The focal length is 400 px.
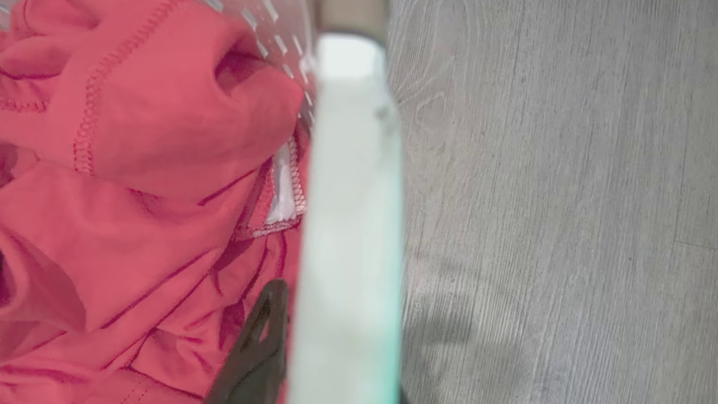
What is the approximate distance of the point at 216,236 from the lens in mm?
124

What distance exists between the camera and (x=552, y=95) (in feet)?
1.426

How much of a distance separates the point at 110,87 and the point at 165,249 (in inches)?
2.03

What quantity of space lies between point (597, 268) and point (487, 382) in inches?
6.03

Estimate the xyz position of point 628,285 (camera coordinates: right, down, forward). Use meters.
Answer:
(0.257, 0.081, 0.411)

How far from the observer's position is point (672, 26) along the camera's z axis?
458 mm

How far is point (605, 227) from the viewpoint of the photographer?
417mm

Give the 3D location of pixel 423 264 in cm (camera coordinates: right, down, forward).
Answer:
(6.1, 6.1, 39.4)

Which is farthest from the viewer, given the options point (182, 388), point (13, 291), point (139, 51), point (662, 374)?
point (662, 374)

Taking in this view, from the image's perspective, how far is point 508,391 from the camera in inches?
15.14

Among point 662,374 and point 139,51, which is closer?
point 139,51

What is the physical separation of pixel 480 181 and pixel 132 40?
1.196 feet

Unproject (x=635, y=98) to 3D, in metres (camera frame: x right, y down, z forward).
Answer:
(0.278, -0.104, 0.442)

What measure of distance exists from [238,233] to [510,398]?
1.151ft

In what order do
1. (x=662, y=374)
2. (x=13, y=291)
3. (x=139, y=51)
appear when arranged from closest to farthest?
1. (x=139, y=51)
2. (x=13, y=291)
3. (x=662, y=374)

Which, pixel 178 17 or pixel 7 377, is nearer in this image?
pixel 178 17

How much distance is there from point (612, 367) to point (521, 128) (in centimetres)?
24.5

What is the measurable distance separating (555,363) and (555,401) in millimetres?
36

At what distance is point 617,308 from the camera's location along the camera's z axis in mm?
407

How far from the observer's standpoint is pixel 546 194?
1.368ft

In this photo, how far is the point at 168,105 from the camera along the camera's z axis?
93 mm

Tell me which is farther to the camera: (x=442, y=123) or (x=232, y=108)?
(x=442, y=123)

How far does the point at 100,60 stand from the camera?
9.1 cm
